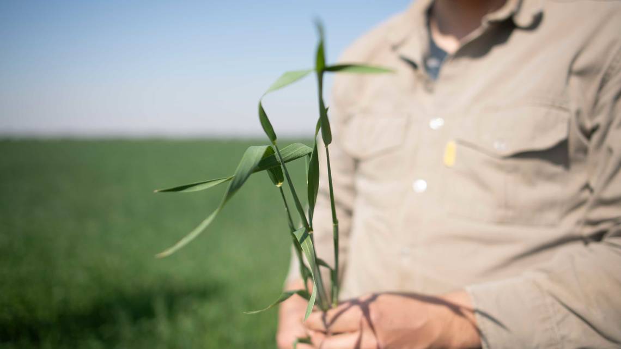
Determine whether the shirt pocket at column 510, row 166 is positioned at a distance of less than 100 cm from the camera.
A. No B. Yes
B
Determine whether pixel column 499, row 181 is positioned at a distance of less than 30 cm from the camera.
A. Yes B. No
B
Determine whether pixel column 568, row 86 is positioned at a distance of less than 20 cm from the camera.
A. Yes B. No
B
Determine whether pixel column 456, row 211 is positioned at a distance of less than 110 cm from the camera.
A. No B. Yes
B
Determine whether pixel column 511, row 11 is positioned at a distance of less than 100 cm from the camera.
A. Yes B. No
A
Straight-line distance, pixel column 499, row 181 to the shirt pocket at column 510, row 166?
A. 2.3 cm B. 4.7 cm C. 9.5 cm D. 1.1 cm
A
